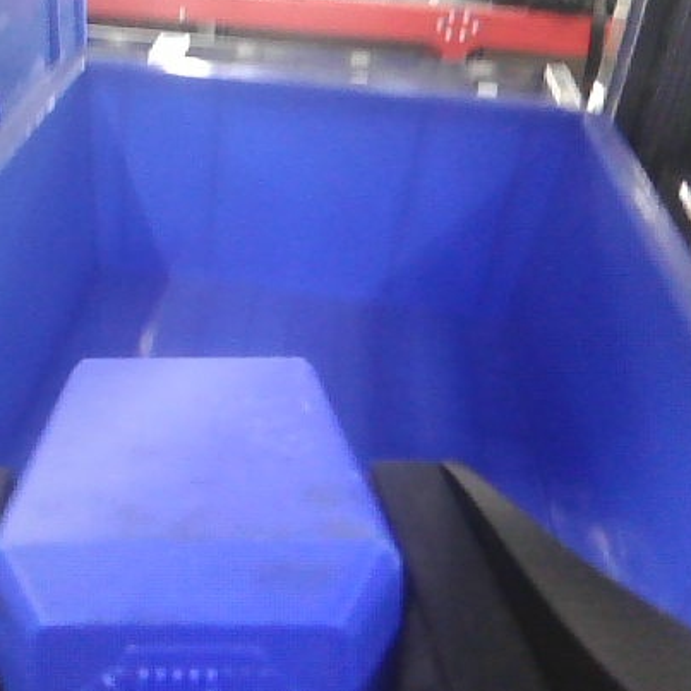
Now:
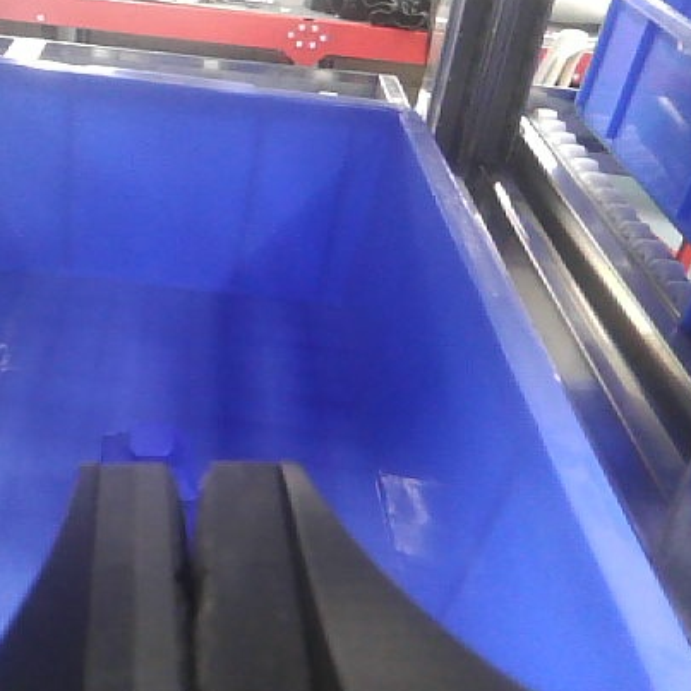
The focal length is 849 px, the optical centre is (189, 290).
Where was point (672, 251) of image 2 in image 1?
out of view
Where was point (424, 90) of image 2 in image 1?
[598, 84]
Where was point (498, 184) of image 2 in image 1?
[683, 186]
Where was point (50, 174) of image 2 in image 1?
[196, 177]
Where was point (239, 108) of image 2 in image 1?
[398, 109]
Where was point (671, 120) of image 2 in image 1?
out of view
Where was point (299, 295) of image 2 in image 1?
[456, 309]
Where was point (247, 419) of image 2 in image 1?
[400, 443]
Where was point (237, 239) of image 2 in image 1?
[390, 247]
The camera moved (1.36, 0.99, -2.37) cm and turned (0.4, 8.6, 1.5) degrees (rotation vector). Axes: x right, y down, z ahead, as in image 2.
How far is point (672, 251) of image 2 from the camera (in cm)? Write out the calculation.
In image 1: out of view, so can't triangulate
Estimated depth ~ 79.1 cm
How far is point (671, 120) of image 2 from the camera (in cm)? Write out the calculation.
In image 1: out of view, so can't triangulate
Estimated depth ~ 86.7 cm
